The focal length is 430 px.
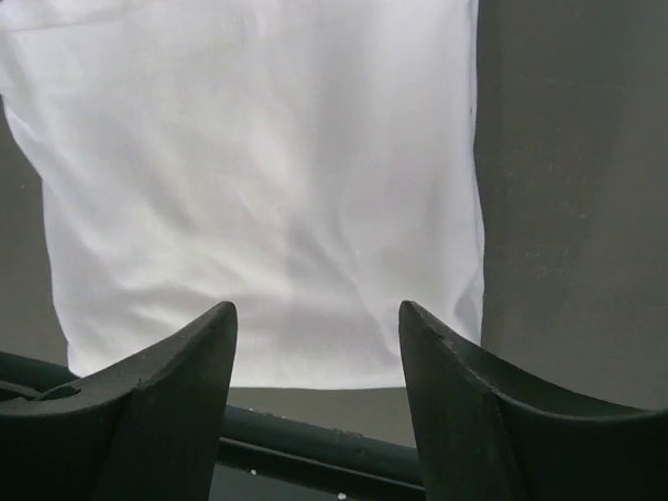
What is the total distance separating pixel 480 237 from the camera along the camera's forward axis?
7.34 inches

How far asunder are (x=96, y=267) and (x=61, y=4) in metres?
0.128

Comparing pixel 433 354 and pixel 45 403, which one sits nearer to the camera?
pixel 45 403

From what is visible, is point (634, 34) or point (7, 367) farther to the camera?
point (7, 367)

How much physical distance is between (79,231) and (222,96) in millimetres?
110

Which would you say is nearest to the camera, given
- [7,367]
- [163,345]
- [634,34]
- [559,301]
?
[163,345]

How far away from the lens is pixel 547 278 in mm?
186

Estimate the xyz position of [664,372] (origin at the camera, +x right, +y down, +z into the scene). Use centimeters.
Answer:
(14.3, 5.3, 18.7)

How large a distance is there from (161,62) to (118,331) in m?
0.145

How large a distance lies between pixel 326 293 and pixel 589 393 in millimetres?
128

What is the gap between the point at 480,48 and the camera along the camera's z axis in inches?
6.61

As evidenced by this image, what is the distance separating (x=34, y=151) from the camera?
0.215 meters

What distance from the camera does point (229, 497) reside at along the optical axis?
0.847 feet

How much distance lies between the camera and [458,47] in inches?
6.49

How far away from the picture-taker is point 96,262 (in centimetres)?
22.9

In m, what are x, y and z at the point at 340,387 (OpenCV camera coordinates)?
(0.003, 0.067, 0.212)

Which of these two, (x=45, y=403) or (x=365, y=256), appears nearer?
(x=45, y=403)

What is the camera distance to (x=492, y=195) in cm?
18.2

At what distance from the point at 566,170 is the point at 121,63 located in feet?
0.660

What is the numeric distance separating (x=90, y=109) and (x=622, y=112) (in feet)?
0.764

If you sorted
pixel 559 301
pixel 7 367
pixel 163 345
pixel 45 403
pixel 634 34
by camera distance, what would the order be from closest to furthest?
pixel 45 403 → pixel 163 345 → pixel 634 34 → pixel 559 301 → pixel 7 367

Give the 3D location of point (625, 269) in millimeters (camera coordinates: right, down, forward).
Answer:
(121, 8, 179)

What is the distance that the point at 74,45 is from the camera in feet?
0.660
